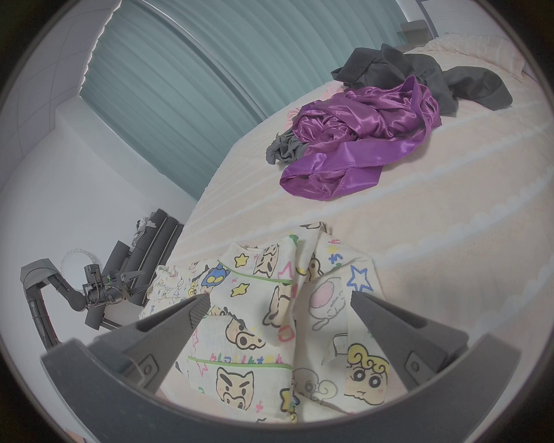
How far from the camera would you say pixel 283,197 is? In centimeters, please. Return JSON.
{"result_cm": 25}
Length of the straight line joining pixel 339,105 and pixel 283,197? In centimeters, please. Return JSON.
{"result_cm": 18}
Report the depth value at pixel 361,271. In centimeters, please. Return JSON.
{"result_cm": 11}
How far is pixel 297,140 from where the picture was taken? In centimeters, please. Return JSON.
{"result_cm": 28}
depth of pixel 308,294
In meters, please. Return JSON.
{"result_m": 0.13}
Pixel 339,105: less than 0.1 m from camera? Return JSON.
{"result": false}
